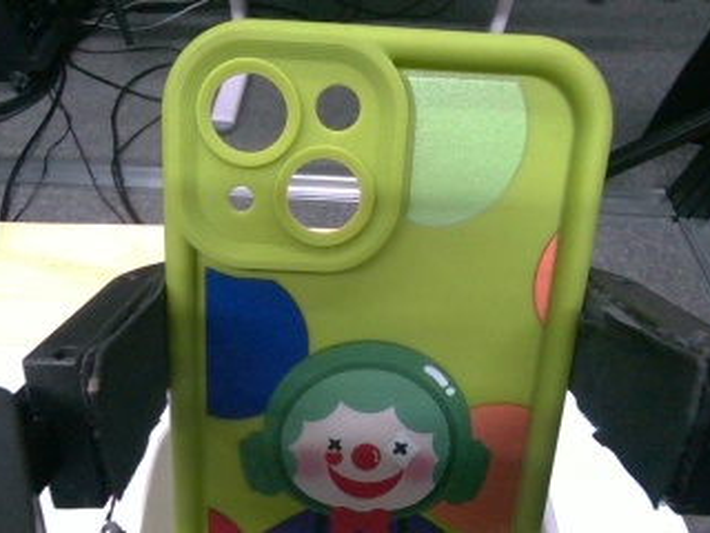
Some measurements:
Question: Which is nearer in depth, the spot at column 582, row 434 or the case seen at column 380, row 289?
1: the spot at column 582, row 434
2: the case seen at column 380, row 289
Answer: 2: the case seen at column 380, row 289

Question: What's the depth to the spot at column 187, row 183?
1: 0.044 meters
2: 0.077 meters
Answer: 2: 0.077 meters

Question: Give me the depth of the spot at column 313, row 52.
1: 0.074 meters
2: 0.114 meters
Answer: 1: 0.074 meters

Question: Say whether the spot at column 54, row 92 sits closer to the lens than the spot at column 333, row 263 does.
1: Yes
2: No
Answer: 2: No

